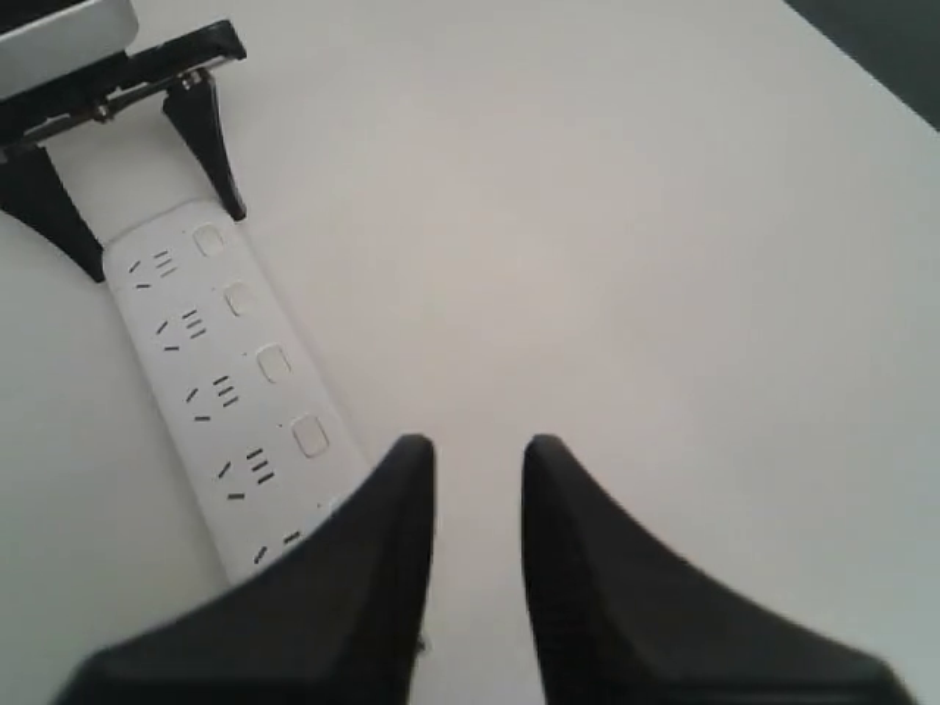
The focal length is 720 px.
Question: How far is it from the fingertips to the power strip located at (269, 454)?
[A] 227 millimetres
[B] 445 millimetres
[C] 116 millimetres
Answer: [A] 227 millimetres

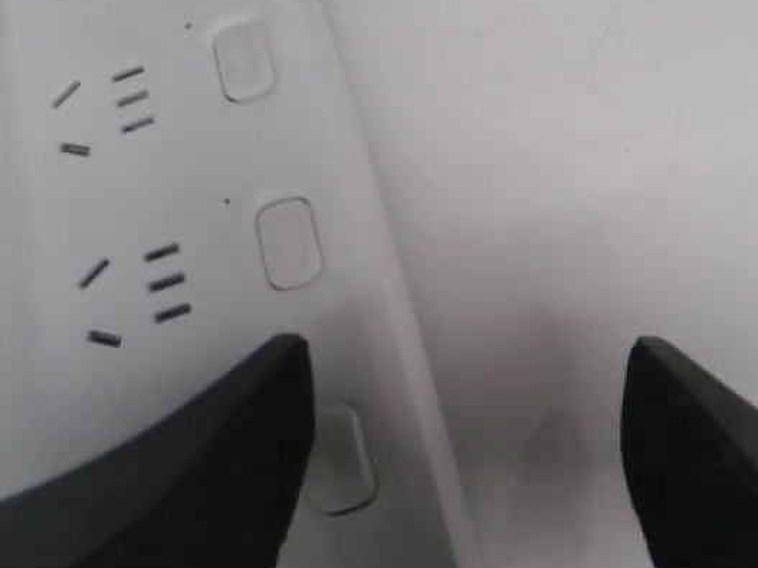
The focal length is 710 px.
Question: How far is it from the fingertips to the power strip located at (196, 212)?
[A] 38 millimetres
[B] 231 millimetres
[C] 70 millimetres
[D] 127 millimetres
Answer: [C] 70 millimetres

